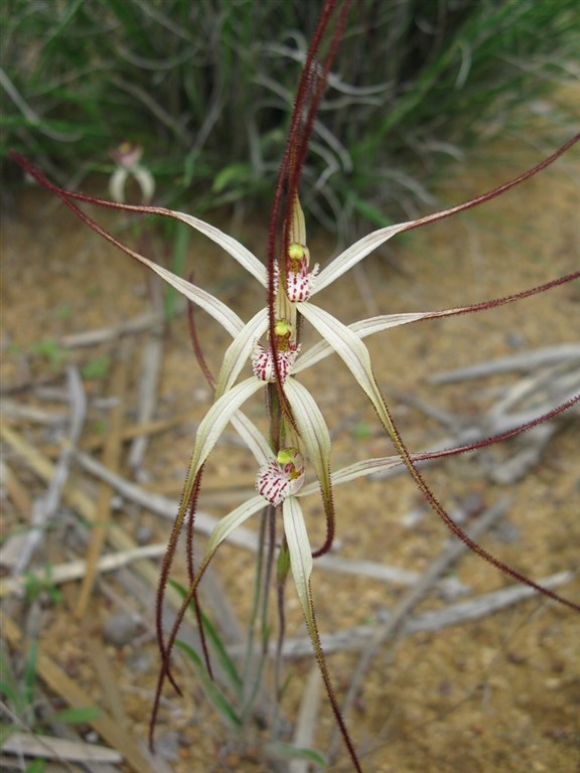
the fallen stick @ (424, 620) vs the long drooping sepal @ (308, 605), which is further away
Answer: the fallen stick
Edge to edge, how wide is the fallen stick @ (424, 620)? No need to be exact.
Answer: 0.01 metres
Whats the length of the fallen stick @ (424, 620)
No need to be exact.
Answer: 0.19 metres
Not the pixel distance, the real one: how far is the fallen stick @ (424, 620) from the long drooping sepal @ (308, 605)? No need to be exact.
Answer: 0.24 metres
